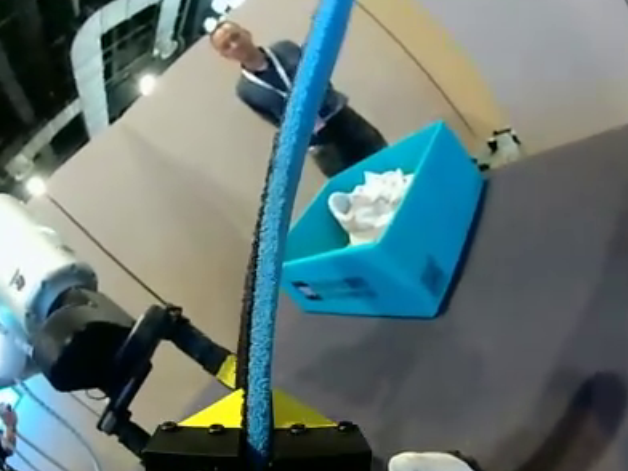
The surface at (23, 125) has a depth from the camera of 362.6 centimeters.
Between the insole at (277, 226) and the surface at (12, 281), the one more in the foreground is the insole at (277, 226).
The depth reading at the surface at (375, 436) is 34.2 centimeters.
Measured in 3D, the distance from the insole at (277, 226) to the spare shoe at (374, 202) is 56.8 centimeters.
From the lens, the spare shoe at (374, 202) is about 63.3 centimeters away.
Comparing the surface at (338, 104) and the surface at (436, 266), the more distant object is the surface at (338, 104).
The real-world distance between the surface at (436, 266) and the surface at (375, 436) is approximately 23.5 centimeters.
